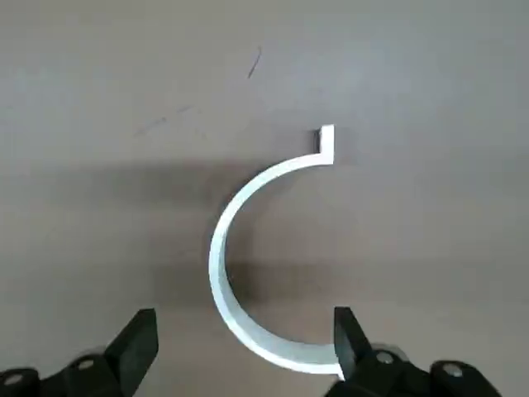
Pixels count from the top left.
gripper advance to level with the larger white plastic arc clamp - 0.069 m.
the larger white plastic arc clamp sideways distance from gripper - Right 0.031 m.
